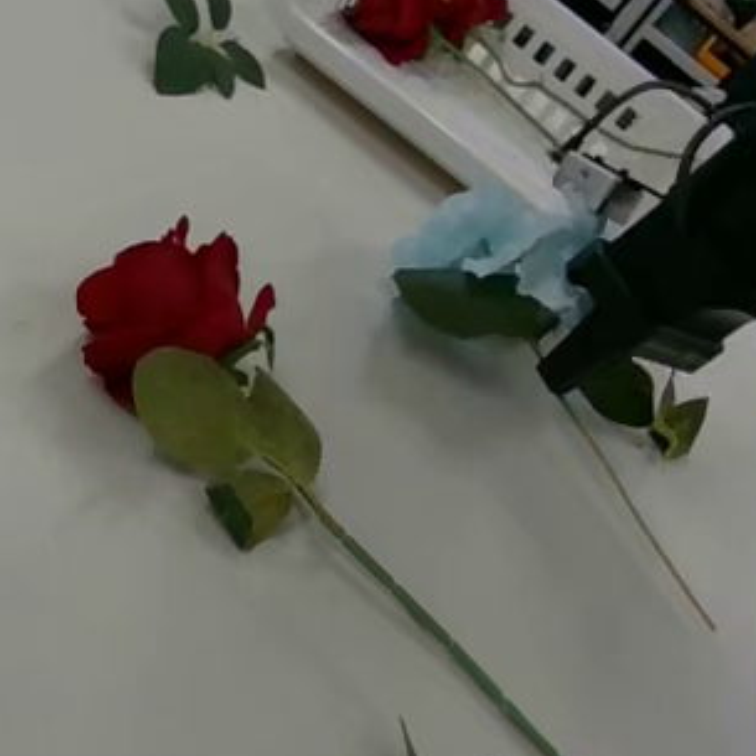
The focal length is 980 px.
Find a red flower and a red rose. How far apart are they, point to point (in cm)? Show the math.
Red flower: at (145, 301), depth: about 40.0 cm
Red rose: at (397, 13), depth: about 84.1 cm
Offset in the image plane: about 33.5 cm
Depth offset = 84.1 - 40.0 = 44.1 cm
Distance = sqrt(offset in the image plane^2 + depth offset^2) = sqrt(33.5^2 + 44.1^2) = 55.4 cm
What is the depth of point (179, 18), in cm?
69.4
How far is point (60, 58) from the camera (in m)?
0.598
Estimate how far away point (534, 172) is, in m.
0.871
